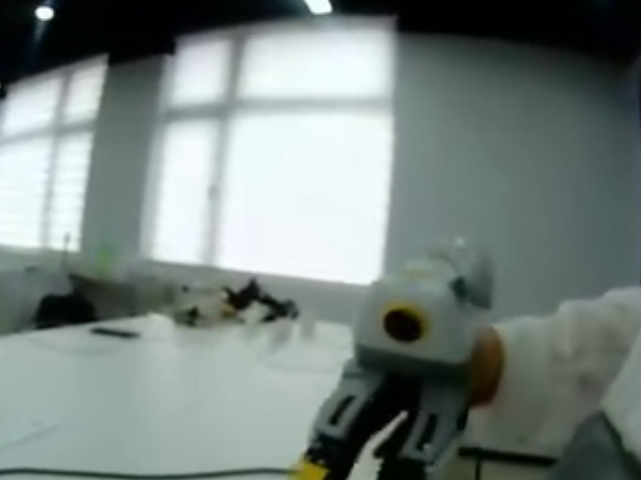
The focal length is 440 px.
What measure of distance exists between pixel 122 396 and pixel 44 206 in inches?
114.56

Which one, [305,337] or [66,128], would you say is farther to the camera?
[66,128]

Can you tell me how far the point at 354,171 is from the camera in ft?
8.142

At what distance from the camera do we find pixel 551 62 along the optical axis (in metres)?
2.225

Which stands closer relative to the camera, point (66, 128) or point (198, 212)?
point (198, 212)

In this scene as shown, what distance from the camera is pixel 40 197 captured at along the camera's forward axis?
9.754 feet

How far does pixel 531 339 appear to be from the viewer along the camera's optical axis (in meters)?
0.303

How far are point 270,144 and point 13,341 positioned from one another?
6.294 feet

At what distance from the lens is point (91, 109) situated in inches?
114.70

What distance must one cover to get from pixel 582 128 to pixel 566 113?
0.127 metres

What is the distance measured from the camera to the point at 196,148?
2.704 metres

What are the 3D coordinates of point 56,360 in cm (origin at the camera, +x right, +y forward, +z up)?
(-64.8, 89.7, -28.0)

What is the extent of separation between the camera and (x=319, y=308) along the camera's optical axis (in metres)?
2.488

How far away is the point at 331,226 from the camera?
249.6cm

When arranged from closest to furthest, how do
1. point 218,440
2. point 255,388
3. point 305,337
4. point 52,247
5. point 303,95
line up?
point 218,440, point 255,388, point 305,337, point 303,95, point 52,247

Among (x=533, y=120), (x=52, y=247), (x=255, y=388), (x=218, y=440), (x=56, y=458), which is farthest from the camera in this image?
(x=52, y=247)

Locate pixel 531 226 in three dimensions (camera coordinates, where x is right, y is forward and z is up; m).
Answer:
(1.166, 2.217, 0.106)

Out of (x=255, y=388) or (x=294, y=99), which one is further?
(x=294, y=99)

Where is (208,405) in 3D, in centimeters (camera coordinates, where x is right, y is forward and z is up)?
(-21.6, 78.2, -32.0)

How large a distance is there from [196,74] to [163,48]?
1.259ft

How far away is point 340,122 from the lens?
251.5 centimetres

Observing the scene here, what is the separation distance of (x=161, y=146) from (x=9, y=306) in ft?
5.055

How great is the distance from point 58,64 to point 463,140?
125.80 inches
